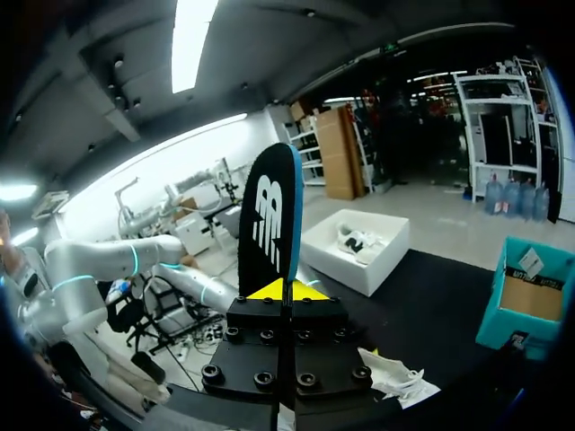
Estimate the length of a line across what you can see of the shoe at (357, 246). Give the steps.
Real span ≈ 10.7 cm
Endpoints: (354, 255), (363, 231)
Span in the image = √((363 - 354)² + (255 - 231)²) = 26 px
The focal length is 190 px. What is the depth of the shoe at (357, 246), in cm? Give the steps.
Distance = focal length · real span / span in the image = 190 · 10.7 / 26 = 78.2 cm
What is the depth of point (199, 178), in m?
1.440
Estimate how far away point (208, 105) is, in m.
4.027
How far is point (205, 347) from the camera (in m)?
1.304
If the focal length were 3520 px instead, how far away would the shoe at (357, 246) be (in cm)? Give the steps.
Distance = focal length · real span / span in the image = 3520 · 10.7 / 26 = 1448.6 cm
